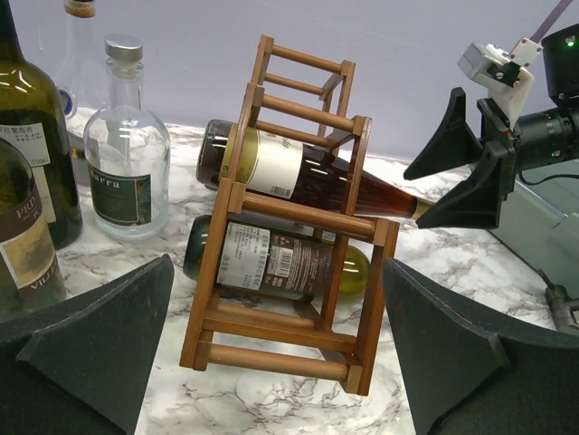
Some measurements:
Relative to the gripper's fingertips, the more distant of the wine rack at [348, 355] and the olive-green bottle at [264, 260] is the olive-green bottle.
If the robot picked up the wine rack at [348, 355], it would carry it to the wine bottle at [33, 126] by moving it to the left in the frame.
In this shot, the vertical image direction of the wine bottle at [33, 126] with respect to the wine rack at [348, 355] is up.
